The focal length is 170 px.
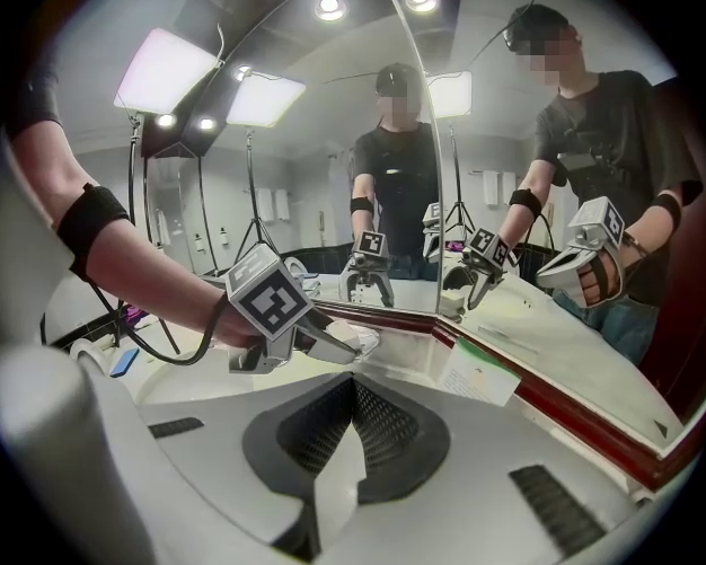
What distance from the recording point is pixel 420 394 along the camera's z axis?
7.1cm

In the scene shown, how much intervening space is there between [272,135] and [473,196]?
2277 mm

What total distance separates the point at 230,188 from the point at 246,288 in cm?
188.6

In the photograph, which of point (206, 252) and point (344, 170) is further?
point (344, 170)

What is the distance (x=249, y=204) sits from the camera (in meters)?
1.526

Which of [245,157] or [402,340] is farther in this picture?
[245,157]

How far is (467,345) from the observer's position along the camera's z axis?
0.176m

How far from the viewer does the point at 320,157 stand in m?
1.759

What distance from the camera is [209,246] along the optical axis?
126.8 cm

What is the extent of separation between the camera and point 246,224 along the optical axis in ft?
4.993

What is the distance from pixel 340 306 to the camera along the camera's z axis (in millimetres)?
351

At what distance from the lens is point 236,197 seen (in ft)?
4.587

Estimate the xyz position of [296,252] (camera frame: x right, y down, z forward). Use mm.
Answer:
(-747, -400, 2142)

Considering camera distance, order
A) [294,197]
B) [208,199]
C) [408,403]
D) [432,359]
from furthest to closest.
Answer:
1. [294,197]
2. [208,199]
3. [432,359]
4. [408,403]

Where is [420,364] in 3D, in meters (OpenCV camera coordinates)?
(0.129, 0.159, 0.294)

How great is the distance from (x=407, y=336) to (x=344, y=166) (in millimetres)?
2081

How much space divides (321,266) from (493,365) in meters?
2.200

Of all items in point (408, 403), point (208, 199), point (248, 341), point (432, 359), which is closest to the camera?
point (408, 403)

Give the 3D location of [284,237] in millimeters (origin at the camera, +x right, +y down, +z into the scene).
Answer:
(-852, -563, 1997)

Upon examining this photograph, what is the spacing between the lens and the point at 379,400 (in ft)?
0.231

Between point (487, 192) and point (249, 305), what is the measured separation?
223.7 cm

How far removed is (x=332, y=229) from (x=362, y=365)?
1904 millimetres

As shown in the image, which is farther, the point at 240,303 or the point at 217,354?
the point at 217,354
